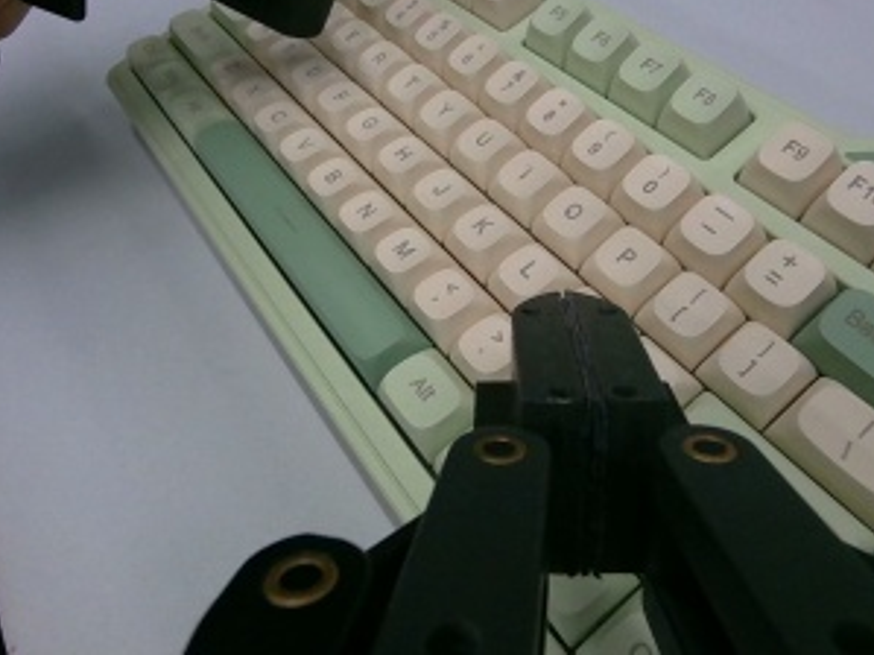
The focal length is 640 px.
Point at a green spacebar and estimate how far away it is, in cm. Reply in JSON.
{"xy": [378, 337], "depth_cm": 15.4}
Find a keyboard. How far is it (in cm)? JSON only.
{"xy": [463, 156], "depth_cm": 18.2}
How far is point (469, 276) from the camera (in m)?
0.161
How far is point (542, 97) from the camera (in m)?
0.181
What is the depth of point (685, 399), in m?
0.133
